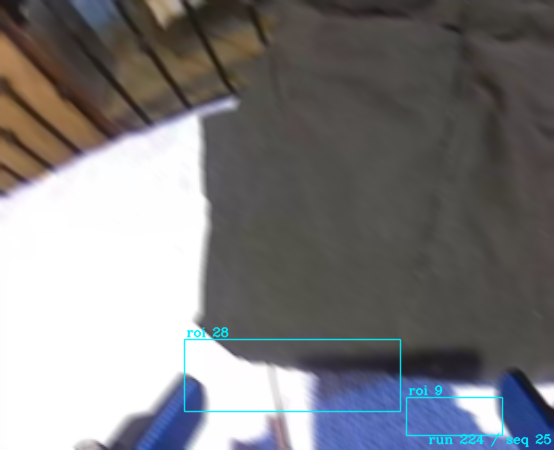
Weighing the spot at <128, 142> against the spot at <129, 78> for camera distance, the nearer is the spot at <128, 142>.
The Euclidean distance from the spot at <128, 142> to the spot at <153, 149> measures 4 centimetres.
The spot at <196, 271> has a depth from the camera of 28 centimetres.
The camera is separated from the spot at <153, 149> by 34 centimetres.
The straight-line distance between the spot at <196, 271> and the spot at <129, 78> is 126 centimetres.
